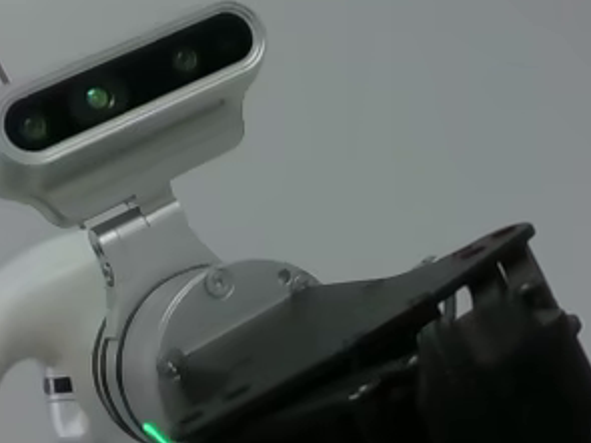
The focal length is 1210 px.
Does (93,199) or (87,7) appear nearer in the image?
(93,199)

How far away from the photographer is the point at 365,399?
0.268 meters

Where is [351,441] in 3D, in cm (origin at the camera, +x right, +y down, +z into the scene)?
(1.2, 4.8, 27.1)

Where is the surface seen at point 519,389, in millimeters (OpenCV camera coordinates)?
(45, 34, 247)

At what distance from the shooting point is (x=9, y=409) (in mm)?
810

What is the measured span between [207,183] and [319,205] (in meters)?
0.079

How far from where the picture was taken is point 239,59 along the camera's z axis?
1.204 ft

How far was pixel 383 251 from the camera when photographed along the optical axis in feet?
2.768

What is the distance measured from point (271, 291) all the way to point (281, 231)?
483 millimetres

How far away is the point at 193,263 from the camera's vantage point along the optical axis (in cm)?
37.7

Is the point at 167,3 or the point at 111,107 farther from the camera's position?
the point at 167,3

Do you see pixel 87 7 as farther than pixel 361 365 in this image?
Yes

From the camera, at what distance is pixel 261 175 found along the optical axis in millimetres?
828

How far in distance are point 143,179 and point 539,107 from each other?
21.05 inches

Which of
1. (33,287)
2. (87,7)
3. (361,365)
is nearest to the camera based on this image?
(361,365)

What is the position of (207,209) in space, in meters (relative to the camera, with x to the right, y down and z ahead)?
(-0.060, -0.008, 0.824)

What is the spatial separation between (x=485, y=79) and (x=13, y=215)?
0.337 m

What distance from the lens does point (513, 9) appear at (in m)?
0.849

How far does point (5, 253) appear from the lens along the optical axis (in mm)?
802

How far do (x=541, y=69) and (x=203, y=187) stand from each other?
0.834 feet

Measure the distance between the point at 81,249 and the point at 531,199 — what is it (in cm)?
52.2

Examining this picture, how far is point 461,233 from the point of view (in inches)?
33.51

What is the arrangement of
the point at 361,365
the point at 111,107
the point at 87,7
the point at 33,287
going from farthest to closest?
the point at 87,7, the point at 33,287, the point at 111,107, the point at 361,365
